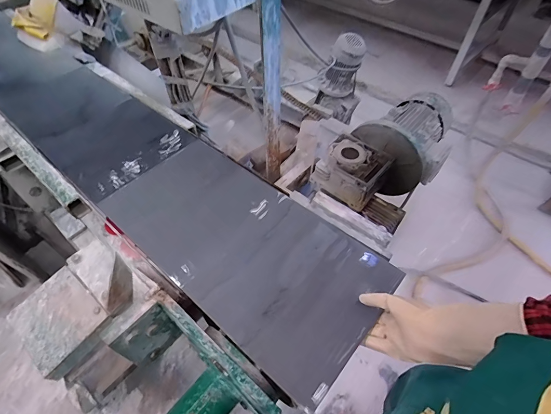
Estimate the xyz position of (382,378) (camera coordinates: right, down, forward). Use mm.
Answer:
(397, 635, 1181)

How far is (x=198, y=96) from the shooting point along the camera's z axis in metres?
2.145

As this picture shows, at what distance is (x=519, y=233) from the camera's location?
167.4 cm

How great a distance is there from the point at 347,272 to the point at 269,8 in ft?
1.592

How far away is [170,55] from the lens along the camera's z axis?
2.800 ft

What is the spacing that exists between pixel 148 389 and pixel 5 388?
0.541 metres

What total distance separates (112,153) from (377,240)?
27.78 inches

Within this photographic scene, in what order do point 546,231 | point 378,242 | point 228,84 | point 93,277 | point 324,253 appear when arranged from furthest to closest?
1. point 228,84
2. point 546,231
3. point 93,277
4. point 378,242
5. point 324,253

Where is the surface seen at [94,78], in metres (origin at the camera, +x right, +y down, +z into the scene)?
(-0.601, -0.424, 1.029)

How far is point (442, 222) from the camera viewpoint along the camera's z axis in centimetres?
175.0

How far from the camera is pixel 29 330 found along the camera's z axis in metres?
0.926

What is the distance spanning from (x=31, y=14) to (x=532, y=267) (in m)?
2.225

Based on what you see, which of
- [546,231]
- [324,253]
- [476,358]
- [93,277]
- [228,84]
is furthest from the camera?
[228,84]

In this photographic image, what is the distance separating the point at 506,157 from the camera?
2121mm

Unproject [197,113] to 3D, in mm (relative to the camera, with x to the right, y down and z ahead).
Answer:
(-560, -674, 2251)

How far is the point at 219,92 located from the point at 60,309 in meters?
1.557

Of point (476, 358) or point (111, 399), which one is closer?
point (476, 358)

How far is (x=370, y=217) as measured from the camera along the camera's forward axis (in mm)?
791

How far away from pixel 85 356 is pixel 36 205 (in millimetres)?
541

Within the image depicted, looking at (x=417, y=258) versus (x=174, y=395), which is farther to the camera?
(x=417, y=258)

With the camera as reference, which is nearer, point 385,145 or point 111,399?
point 385,145

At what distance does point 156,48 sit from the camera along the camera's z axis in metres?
0.839

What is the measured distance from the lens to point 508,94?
1663 mm
